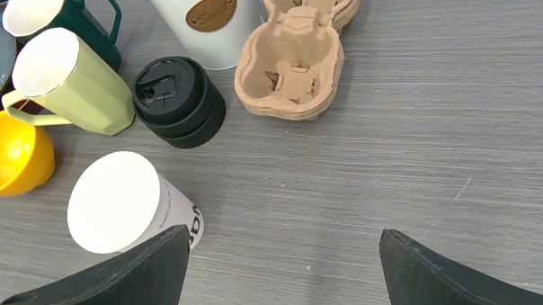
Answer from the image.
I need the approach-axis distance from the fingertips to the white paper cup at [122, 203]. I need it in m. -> 0.097
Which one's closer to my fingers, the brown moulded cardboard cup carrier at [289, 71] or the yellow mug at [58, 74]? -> brown moulded cardboard cup carrier
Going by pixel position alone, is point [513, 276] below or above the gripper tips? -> below
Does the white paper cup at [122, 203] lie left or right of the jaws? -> left
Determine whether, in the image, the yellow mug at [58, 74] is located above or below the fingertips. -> above
